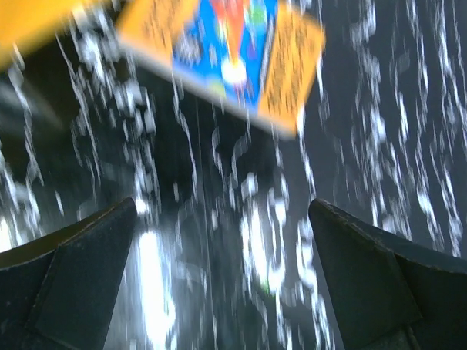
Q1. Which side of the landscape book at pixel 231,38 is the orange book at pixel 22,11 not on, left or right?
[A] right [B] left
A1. A

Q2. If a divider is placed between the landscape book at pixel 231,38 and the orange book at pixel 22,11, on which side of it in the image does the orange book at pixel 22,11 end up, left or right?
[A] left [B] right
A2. A

